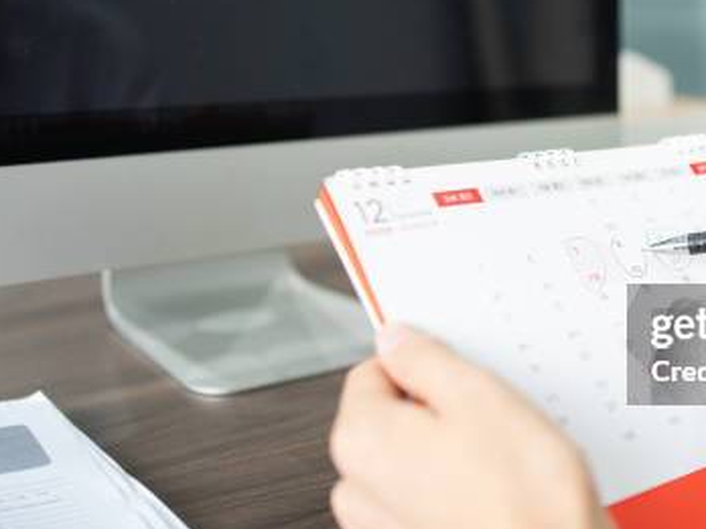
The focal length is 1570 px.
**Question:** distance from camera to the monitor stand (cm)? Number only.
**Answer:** 94.6

